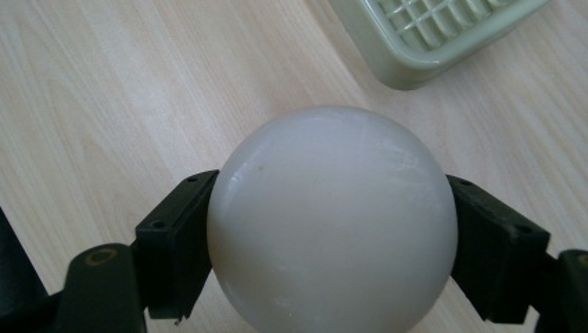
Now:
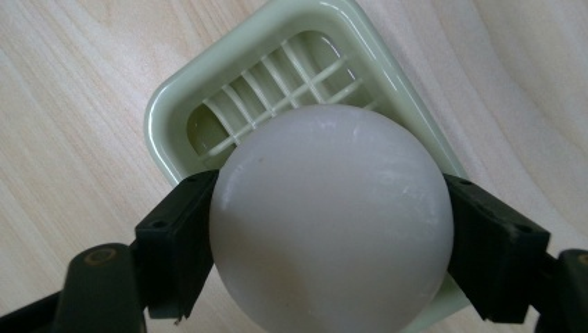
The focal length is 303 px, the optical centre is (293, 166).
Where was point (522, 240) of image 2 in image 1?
on the gripper
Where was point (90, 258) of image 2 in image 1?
on the gripper
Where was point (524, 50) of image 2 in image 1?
out of view
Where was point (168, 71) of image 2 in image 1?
out of view
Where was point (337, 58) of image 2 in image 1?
out of view
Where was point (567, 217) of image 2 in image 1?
out of view
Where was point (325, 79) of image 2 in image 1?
out of view
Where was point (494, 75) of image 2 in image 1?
out of view
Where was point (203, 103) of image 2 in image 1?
out of view
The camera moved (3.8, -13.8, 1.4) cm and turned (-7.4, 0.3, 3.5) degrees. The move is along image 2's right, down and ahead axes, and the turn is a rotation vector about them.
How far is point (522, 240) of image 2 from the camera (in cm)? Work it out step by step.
In image 1: it moves with the camera, so can't triangulate
Depth by eye ≈ 6.4 cm
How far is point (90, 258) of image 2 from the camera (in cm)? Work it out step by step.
In image 1: it moves with the camera, so can't triangulate
Depth by eye ≈ 6.3 cm
